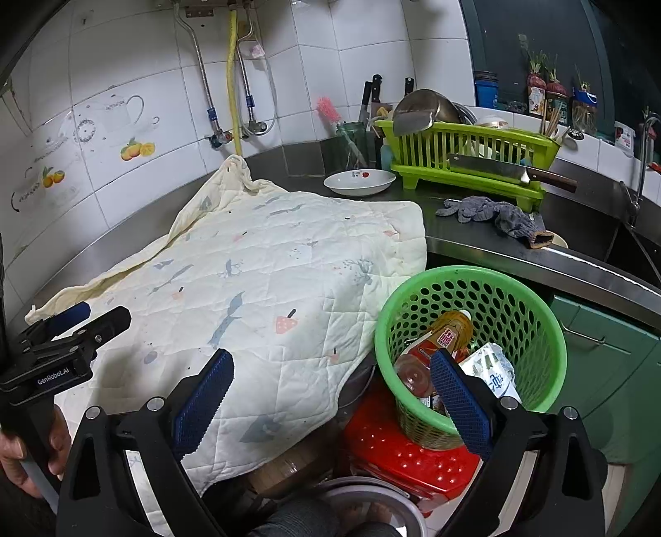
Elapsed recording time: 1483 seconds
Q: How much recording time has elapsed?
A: 1483 seconds
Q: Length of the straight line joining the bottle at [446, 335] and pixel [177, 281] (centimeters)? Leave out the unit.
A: 44.4
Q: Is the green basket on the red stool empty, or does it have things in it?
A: It has things in it
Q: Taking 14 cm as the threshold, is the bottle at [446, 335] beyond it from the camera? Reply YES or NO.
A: YES
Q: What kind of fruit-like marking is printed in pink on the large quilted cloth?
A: A strawberry
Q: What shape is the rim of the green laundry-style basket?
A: The rim of the basket is round.
